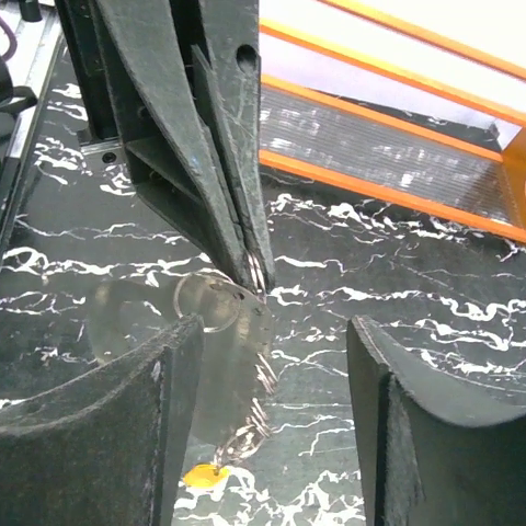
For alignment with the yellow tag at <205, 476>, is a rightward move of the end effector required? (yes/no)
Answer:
no
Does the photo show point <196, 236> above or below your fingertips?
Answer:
above
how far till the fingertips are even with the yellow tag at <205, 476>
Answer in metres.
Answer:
0.028
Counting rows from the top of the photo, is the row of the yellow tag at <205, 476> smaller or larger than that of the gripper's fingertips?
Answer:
larger
